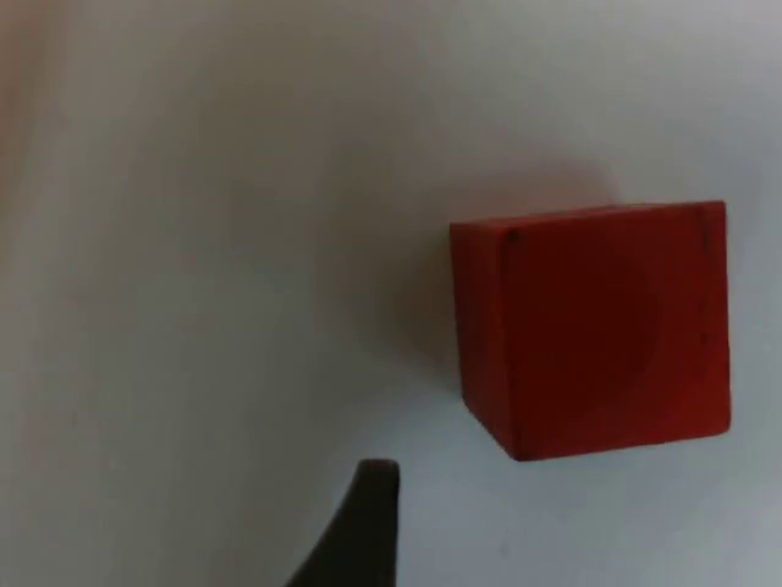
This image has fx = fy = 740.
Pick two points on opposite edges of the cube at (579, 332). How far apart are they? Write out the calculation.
Real size: about 6.6 cm
Endpoints: (458, 342), (728, 321)
Size in the image = sqrt((728 - 458)^2 + (342 - 321)^2) = 271 px
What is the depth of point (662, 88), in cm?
20.5
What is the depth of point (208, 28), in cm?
18.9
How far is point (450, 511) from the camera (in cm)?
21.1
